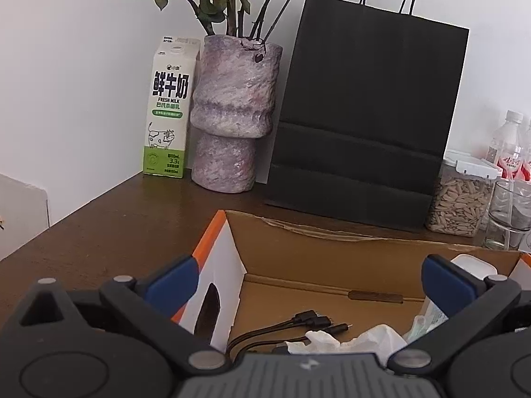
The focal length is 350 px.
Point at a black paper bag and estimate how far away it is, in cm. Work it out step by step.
Pixel: (374, 77)
Endpoints: (343, 219), (388, 11)
Apparent span = √((388 − 343)² + (219 − 11)²) = 213 px
Real span ≈ 32.0 cm
Distance from the camera = focal length × real span ÷ apparent span = 350 × 32.0 ÷ 213 = 52.6 cm
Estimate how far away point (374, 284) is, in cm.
33.2
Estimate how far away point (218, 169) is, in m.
0.531
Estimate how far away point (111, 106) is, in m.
0.625
